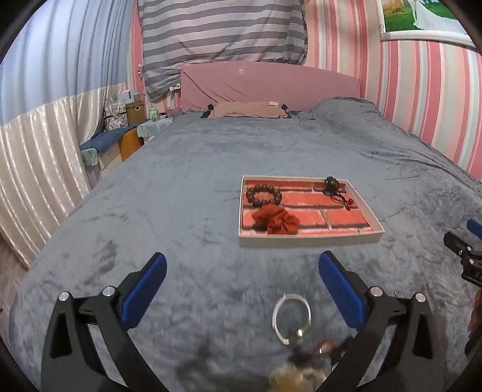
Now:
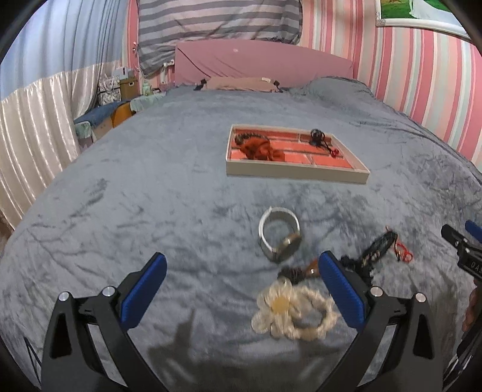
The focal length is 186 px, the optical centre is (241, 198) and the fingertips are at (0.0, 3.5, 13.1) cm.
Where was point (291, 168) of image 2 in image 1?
[306, 239]
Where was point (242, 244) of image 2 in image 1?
[256, 330]
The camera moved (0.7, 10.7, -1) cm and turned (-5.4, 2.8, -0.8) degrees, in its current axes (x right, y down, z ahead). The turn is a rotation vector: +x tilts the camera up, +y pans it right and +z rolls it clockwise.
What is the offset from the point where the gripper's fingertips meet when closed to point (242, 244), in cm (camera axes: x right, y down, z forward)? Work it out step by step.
Same point in image 1: (256, 330)
Lens distortion: too large to triangulate
Depth by eye: about 24.4 cm
Right of the camera: about 0.1 cm
Down from the camera: about 6.2 cm
From the fingertips = (right, down, depth) - fingertips = (0.1, 6.2, 24.4) - (0.0, 3.5, 13.1) = (0.1, 2.7, 11.3) cm
Would the fingertips close on that exact spot? no
